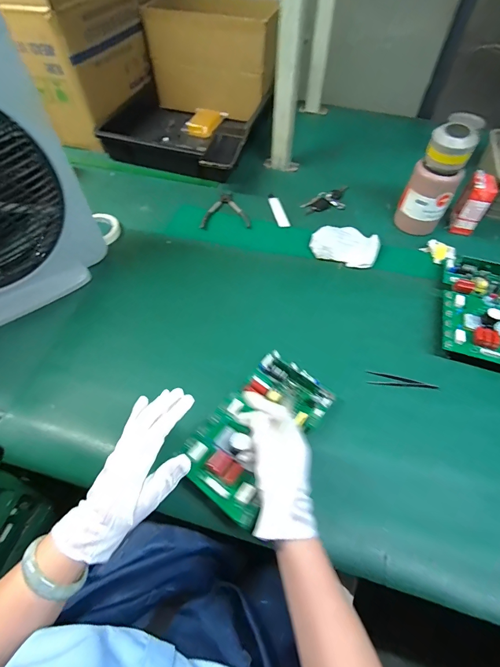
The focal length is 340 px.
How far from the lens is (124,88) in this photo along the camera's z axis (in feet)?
2.937

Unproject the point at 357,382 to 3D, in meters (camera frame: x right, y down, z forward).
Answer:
(0.179, 0.081, 0.559)

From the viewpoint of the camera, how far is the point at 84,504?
0.365 m

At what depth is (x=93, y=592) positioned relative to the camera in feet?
1.424

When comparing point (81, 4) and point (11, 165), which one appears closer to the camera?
point (11, 165)

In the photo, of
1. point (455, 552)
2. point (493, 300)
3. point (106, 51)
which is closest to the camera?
point (455, 552)

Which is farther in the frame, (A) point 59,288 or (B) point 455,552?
(A) point 59,288

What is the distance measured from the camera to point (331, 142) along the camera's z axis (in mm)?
944

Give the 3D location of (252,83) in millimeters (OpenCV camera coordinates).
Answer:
(6, -692, 933)

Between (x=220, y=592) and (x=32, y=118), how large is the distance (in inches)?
27.72

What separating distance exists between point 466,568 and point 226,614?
30.3 centimetres

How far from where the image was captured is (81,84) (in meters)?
0.804

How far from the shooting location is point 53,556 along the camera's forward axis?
13.52 inches

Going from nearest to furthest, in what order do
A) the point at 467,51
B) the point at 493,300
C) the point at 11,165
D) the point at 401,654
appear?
1. the point at 11,165
2. the point at 493,300
3. the point at 467,51
4. the point at 401,654

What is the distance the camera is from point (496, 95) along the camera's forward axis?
0.921 m

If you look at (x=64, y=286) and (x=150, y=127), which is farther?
(x=150, y=127)

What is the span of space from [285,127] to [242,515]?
80.2cm

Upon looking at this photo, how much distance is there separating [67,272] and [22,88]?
28.5 centimetres

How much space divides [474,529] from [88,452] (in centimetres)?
51.3

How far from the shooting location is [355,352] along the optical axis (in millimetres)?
582

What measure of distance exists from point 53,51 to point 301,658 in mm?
1135

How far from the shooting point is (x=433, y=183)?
2.154ft

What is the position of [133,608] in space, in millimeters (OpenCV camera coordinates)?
(-148, 351, 430)
